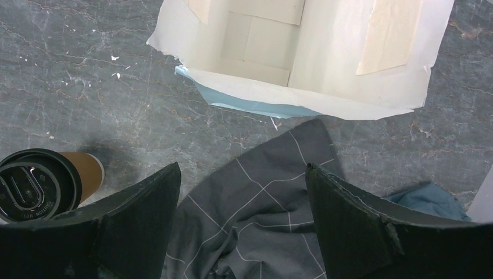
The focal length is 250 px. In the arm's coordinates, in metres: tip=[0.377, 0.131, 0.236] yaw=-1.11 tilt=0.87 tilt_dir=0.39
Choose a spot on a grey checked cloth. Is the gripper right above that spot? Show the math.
Grey checked cloth: pixel (243, 236)
Spot straight below the gripper: (231, 147)
Gap right in the image ≈ 0.015 m
Gap up in the image ≈ -0.114 m
Image right, in the arm's axes = (cos(yaw), sin(yaw)) = (cos(-1.11), sin(-1.11)) = (0.445, -0.896)
Image up, in the arm's axes = (-sin(yaw), cos(yaw)) = (0.896, 0.445)
Move = gap right · image right + gap up · image up = 0.015 · (0.445, -0.896) + (-0.114) · (0.896, 0.445) = (-0.095, -0.064) m
New position = tip + move = (0.377, 0.131) + (-0.095, -0.064) = (0.282, 0.067) m
Distance to move = √((-0.095)² + (-0.064)²) = 0.115 m
Lined up (within 0.02 m)? 0.115 ≥ 0.02, so no
